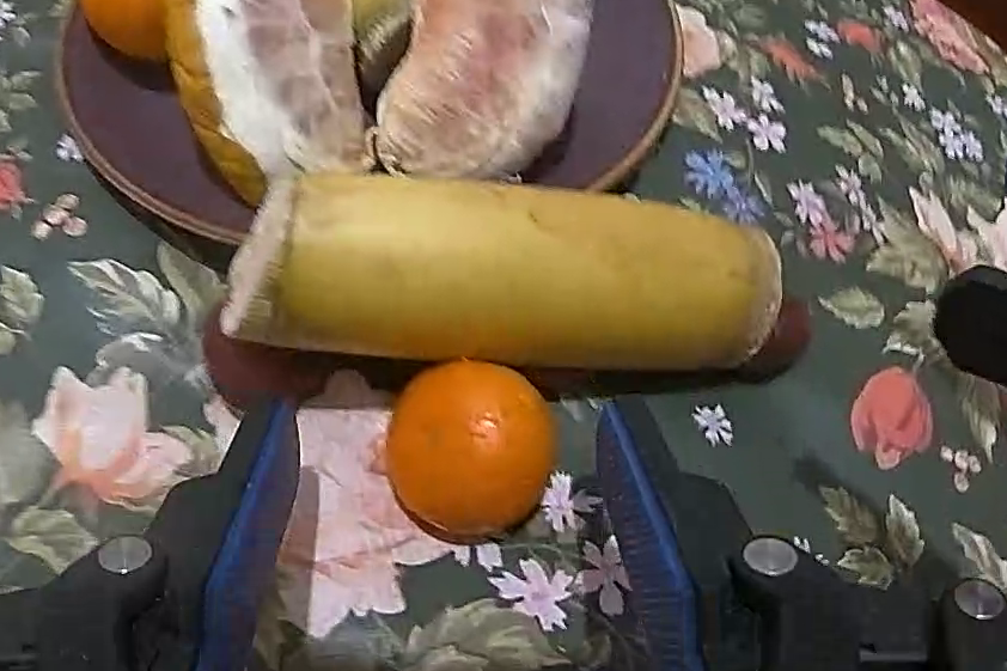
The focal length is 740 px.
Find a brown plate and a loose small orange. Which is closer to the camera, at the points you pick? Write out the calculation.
Brown plate: pixel (146, 140), depth ≈ 18.7 cm
Loose small orange: pixel (471, 447), depth ≈ 12.8 cm
Compare the depths: 12.8 < 18.7
Closer: loose small orange
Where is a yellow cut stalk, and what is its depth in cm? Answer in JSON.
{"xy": [511, 284], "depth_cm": 13.3}
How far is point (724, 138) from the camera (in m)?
0.21
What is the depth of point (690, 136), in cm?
20.7
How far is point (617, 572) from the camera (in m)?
0.13
